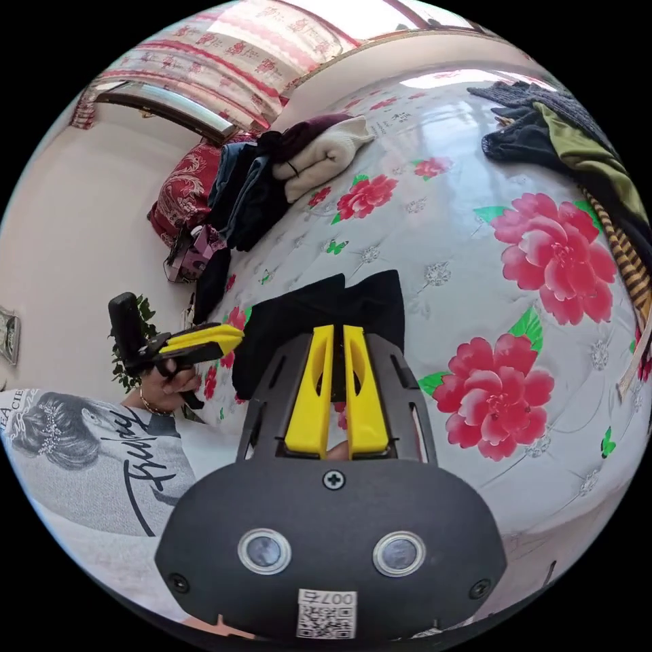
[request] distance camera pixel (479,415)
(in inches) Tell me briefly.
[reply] The distance between the lens and pixel (479,415) is 6.7 inches.
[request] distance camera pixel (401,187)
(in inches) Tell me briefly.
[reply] The distance between the lens and pixel (401,187) is 13.1 inches.
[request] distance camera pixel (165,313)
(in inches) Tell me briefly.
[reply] The distance between the lens and pixel (165,313) is 45.7 inches.
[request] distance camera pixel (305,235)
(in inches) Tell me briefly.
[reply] The distance between the lens and pixel (305,235) is 20.3 inches.
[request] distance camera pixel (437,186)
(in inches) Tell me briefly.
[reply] The distance between the lens and pixel (437,186) is 10.7 inches.
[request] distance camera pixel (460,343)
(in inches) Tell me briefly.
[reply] The distance between the lens and pixel (460,343) is 8.2 inches.
